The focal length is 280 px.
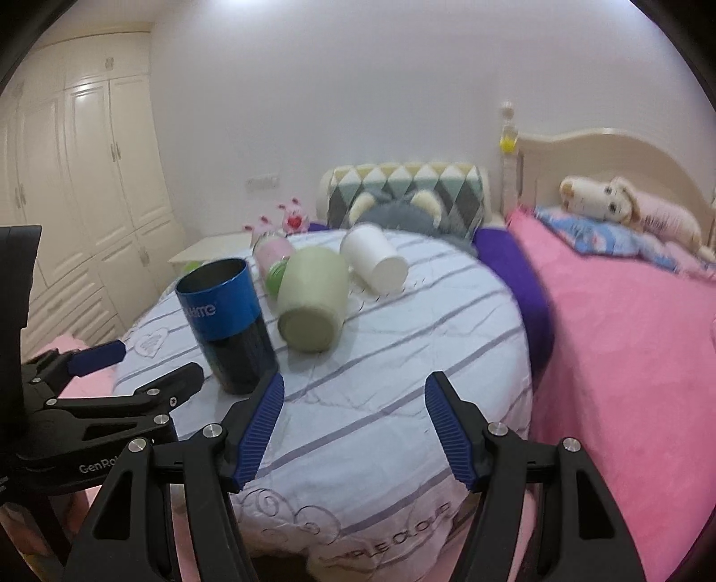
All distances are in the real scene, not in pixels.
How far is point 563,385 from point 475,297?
0.353m

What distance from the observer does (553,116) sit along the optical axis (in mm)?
759

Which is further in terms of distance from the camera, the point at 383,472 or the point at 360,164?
the point at 360,164

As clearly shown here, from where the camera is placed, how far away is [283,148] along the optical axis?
128.0 centimetres

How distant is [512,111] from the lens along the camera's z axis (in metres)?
0.803

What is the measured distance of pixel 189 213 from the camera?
1.729m

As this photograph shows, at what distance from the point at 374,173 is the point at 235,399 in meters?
1.129

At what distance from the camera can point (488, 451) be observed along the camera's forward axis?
6.8cm

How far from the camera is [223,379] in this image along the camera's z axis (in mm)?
219

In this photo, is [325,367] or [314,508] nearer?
[314,508]

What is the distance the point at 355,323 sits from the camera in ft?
0.995

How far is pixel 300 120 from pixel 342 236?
1032mm

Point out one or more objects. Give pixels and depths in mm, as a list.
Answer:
- white cup (376, 260): 324 mm

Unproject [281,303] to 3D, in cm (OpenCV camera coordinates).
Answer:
(-6.8, -0.3, 25.9)

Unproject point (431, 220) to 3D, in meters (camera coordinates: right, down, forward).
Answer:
(0.286, -0.314, 0.950)

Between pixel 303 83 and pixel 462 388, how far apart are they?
1.482m

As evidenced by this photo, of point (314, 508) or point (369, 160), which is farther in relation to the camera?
point (369, 160)

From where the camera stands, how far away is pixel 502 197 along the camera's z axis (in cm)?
105.1
